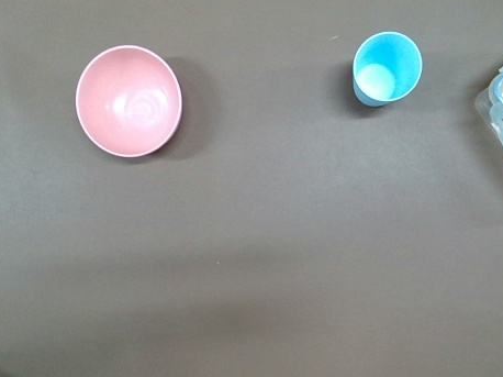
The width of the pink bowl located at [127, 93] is 133 mm.
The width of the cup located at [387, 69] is 84 mm.
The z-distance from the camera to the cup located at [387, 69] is 542 mm.
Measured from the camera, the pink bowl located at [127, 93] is 561 mm away.
